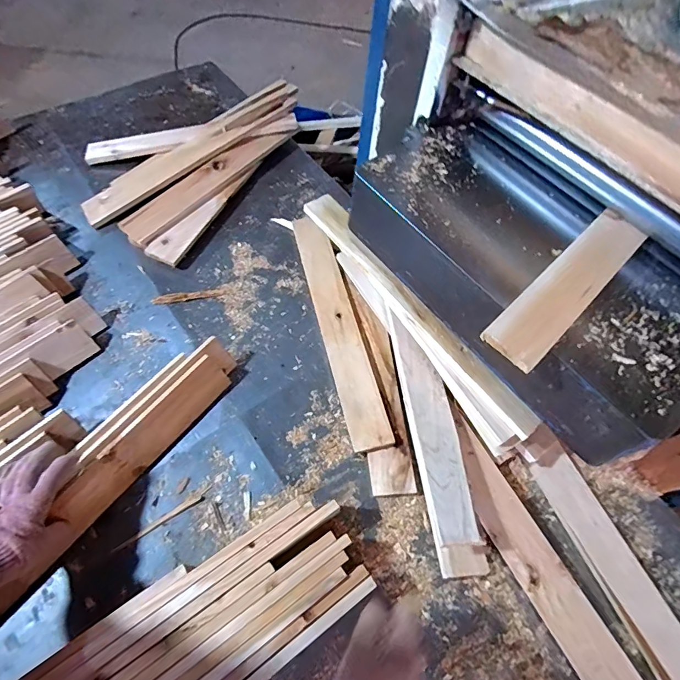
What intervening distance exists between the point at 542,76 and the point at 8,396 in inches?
34.95

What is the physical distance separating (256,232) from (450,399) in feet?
1.80

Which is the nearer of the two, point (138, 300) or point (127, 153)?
point (138, 300)

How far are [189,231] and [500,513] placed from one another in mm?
776

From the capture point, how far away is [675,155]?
0.47 metres

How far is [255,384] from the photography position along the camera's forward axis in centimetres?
71.9

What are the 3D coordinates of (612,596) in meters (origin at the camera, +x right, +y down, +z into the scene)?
(0.390, 0.368, 0.584)

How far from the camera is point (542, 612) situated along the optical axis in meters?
0.56

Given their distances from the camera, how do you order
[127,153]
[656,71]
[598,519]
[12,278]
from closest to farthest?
1. [656,71]
2. [598,519]
3. [12,278]
4. [127,153]

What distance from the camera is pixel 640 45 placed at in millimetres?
440

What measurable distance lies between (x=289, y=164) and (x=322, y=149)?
0.47 m

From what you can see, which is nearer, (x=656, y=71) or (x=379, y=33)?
(x=656, y=71)

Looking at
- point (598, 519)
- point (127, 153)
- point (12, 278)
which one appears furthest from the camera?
point (127, 153)

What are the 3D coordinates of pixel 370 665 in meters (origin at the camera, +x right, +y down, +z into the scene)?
(0.031, 0.330, 0.412)

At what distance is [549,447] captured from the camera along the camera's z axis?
64.5 centimetres

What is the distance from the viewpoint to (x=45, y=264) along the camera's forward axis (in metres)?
0.75

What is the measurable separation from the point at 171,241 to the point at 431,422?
622 millimetres

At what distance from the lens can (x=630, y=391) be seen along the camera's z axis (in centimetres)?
46.7

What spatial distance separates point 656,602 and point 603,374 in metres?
0.37

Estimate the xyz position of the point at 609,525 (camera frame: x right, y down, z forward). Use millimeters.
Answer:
(406, 280, 614)

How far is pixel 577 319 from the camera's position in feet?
1.66

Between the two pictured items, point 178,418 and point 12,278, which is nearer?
point 178,418

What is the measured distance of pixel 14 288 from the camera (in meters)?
0.71
